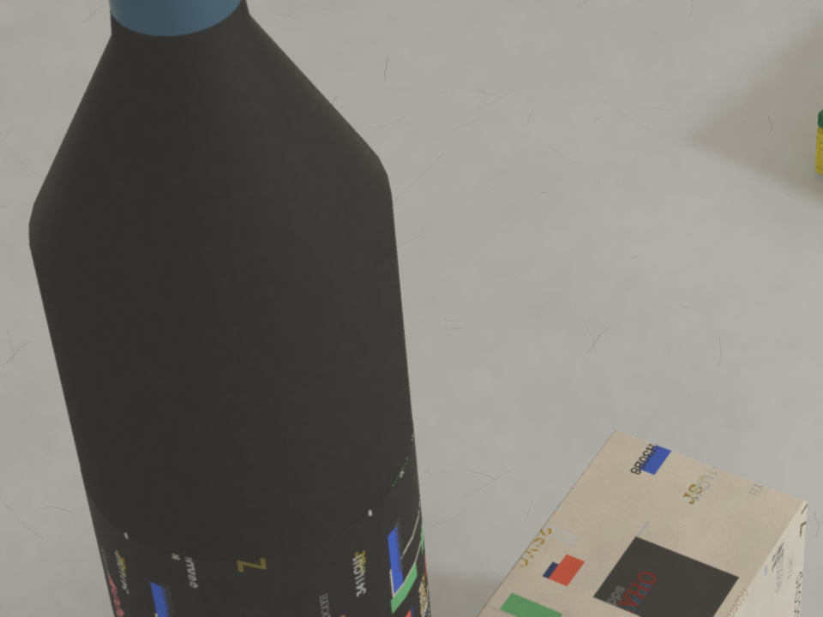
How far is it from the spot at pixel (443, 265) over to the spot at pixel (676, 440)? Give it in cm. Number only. 12.6
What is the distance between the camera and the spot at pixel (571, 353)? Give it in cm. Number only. 86.8
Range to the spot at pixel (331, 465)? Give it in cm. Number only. 58.6
